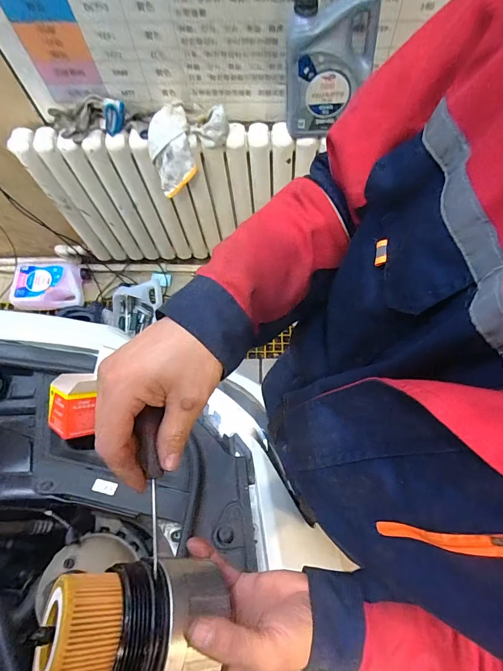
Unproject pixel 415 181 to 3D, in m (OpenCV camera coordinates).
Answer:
(0.111, -0.101, 0.250)

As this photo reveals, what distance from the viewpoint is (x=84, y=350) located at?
816 mm

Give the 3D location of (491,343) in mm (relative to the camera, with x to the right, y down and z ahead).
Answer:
(130, 5, 191)

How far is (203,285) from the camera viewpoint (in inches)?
12.42

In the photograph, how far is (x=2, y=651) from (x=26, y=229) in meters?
1.518

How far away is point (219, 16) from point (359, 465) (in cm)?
107.4

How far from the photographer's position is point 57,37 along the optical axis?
1026mm

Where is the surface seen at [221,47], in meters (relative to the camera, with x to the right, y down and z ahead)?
(-0.070, -0.714, 1.004)

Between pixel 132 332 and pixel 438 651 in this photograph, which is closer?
pixel 438 651

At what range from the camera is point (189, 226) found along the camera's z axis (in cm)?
148.6

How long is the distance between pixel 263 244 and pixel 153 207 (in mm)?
1170

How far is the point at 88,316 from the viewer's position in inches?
67.90

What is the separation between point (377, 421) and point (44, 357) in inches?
29.05

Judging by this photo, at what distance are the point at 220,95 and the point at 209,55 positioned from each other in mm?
99

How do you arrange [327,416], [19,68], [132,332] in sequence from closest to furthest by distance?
[327,416]
[19,68]
[132,332]

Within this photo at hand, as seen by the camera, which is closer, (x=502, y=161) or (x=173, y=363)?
(x=502, y=161)

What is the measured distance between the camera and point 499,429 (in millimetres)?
166

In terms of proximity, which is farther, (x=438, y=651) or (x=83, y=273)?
(x=83, y=273)

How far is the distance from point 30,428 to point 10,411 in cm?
7.2

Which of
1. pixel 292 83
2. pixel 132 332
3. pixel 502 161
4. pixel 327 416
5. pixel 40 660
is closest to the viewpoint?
pixel 502 161

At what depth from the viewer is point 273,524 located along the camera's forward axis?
0.602 meters

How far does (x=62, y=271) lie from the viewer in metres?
1.756

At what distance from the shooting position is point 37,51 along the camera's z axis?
1.059m
